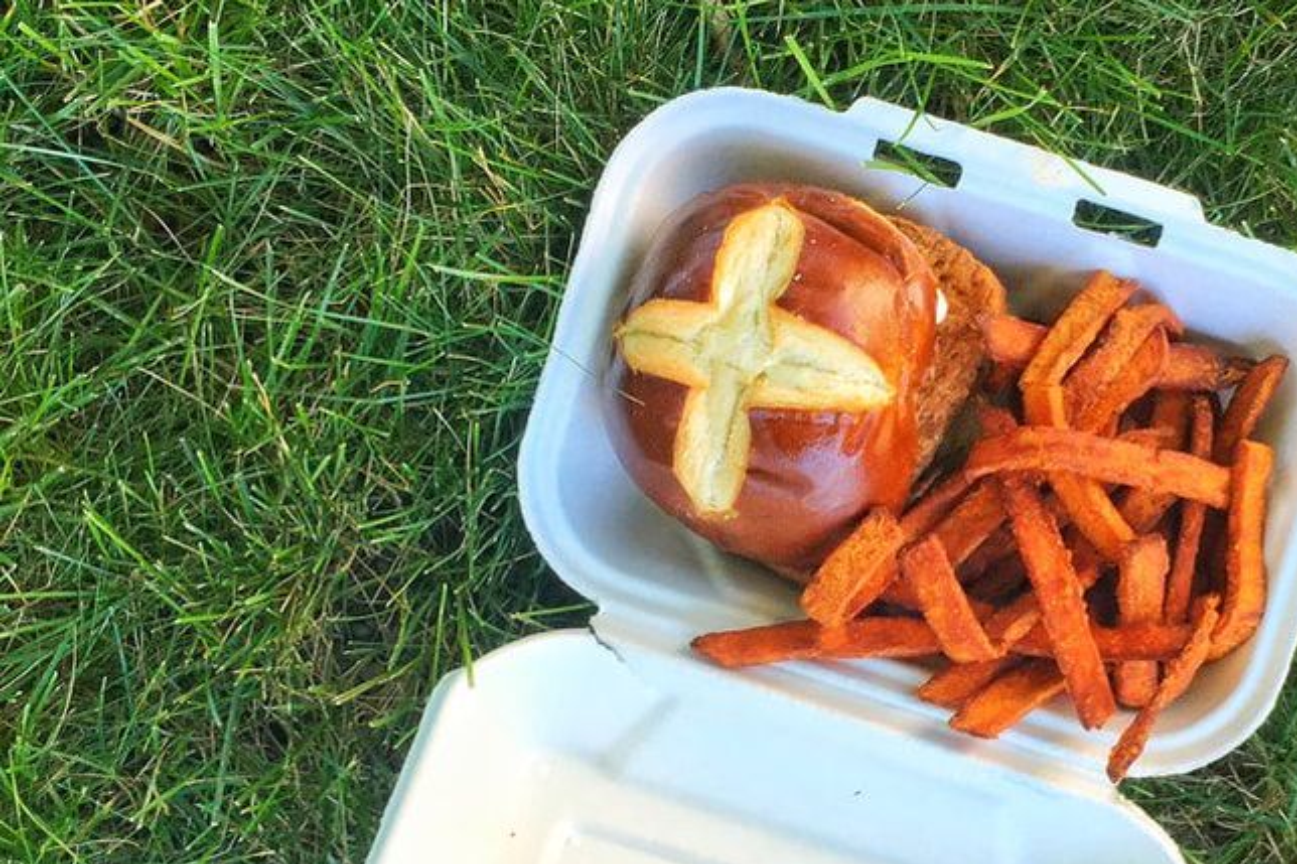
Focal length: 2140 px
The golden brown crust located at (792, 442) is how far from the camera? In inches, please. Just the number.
21.2
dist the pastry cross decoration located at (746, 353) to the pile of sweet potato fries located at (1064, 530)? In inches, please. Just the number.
4.2
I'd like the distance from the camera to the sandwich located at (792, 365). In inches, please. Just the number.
21.1
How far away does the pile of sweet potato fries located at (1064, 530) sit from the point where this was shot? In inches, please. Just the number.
22.8
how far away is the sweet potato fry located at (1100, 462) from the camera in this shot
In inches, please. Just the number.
21.8
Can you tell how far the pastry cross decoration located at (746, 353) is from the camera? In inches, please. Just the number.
21.2
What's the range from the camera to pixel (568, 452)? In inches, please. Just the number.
23.2
